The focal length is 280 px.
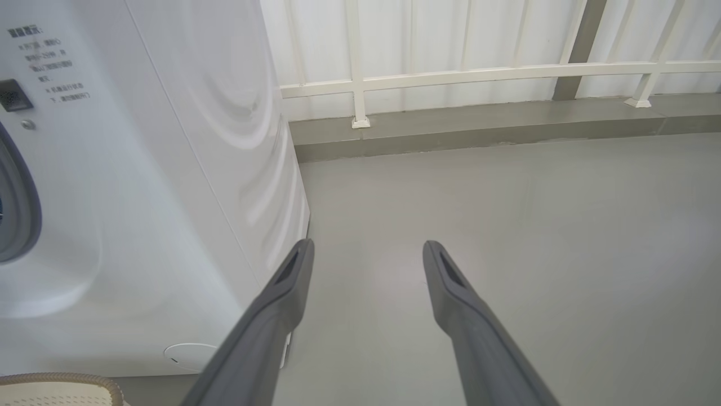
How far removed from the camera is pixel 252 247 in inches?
13.95

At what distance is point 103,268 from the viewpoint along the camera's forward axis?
0.880 feet

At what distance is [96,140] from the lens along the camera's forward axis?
18.9 cm

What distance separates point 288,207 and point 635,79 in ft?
4.496

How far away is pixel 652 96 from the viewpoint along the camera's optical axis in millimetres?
1024

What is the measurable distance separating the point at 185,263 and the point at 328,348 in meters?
0.295

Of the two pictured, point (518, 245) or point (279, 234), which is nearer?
point (279, 234)

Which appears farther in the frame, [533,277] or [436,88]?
[436,88]

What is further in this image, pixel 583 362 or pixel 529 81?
pixel 529 81

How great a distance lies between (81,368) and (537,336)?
726 mm

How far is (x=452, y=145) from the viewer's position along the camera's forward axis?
951mm

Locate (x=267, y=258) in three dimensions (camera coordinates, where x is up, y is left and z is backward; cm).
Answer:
(-8.5, 13.5, -40.1)

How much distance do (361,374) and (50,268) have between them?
410 millimetres

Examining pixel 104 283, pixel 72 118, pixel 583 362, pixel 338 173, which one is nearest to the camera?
pixel 72 118

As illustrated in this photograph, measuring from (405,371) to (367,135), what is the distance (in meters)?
0.719

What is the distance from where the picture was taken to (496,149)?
37.63 inches

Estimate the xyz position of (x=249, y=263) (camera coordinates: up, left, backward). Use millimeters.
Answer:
(-79, 137, -344)

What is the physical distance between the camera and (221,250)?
0.283 meters

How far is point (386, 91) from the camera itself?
1023mm

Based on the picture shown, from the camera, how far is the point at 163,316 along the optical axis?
321 millimetres

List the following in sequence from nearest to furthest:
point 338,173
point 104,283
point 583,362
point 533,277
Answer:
point 104,283 < point 583,362 < point 533,277 < point 338,173

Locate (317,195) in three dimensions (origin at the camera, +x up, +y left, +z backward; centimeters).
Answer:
(1.4, 12.3, -81.2)

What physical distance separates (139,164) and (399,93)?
0.958m
